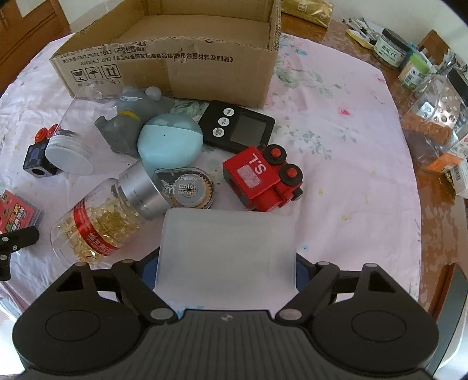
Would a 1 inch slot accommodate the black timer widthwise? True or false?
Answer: False.
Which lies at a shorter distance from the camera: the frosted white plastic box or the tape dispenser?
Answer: The frosted white plastic box is closer.
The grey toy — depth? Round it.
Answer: About 6 inches.
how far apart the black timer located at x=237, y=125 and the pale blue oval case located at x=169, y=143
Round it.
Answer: About 3 inches, straight-line.
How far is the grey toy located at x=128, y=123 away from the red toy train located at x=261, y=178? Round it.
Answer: Just about 5 inches.
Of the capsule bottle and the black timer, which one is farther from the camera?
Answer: I'd go with the black timer.
